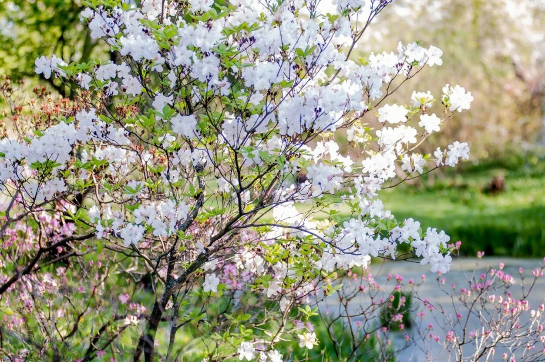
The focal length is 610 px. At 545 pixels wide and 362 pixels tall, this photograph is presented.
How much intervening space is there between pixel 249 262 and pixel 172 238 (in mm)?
407

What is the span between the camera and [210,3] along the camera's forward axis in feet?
8.78

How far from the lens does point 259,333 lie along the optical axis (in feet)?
18.5

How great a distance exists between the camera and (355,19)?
2.98 m

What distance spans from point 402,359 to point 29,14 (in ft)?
17.5

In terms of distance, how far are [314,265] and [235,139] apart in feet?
2.44

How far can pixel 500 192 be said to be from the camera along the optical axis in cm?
1276

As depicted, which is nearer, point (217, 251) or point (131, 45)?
point (131, 45)

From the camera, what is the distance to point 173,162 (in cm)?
288

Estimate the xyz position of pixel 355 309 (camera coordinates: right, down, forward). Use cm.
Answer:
(85, 132, 630)

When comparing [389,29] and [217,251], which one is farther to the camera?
[389,29]

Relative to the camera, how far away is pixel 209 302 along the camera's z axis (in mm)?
2855

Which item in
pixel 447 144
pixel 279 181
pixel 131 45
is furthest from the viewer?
pixel 447 144

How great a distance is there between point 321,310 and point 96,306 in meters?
4.29

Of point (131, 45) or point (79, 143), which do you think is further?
point (79, 143)

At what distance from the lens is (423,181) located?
51.6ft

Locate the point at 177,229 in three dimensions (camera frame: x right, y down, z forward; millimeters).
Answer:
(-429, 218, 2767)

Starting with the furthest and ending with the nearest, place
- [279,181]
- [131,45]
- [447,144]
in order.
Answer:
[447,144] > [279,181] > [131,45]

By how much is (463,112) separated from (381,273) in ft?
27.2

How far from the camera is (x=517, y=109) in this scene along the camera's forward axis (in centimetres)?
1777

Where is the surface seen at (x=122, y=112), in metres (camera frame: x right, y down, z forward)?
(-0.70, -0.32, 2.84)

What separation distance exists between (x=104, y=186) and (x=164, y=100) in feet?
1.95

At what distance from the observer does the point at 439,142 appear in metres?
15.3
